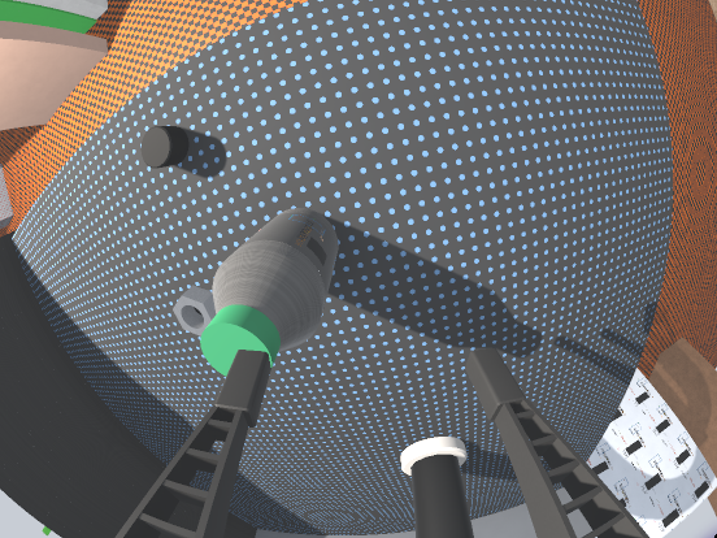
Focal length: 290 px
From the camera, the nut @ column 191, row 315 is more distant than the cylinder @ column 164, row 146 by 0.078 meters.
From the camera, the surface at column 409, row 420 is more distant than the bottle @ column 272, row 289 by 0.184 meters.
From the camera, the surface at column 618, row 364 is more distant than the surface at column 421, row 72 by 0.113 meters.
From the camera, the surface at column 603, row 371 is more distant than the surface at column 570, row 137 by 0.106 meters.
Judging by eye, the surface at column 326, row 534 is 0.554 meters from the camera.
The surface at column 259, row 205 lies at roughly 0.201 meters from the camera.
